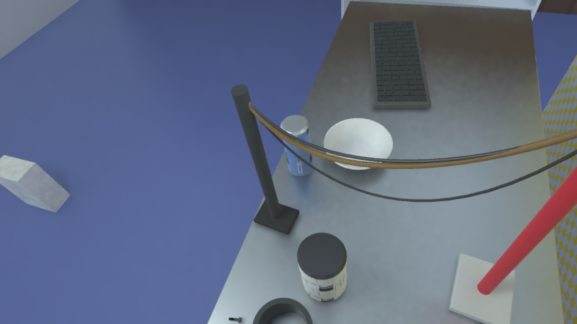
Tell me whether the spot at pixel [194, 53] is closer to the camera than the can at [322, 266]. Write 1 for yes and 0 for no. -> 0
Compute the depth of the bowl at [359, 140] in camera coordinates. -> That's 79 centimetres.
How far away from the viewer does the spot at pixel [508, 183] sit? -> It's about 37 centimetres away.
So how far away from us is the spot at pixel [203, 186] in this picture? -> About 172 centimetres.
How much larger is the depth of the spot at pixel [397, 128] than that of the spot at pixel [535, 213]? -> The spot at pixel [397, 128] sits 16 centimetres further back.
What depth does the camera see the spot at pixel [171, 265] at? -> It's 148 centimetres away.
Find the distance between the spot at pixel [194, 53] and the bowl at [359, 140]. -> It comes to 196 centimetres.
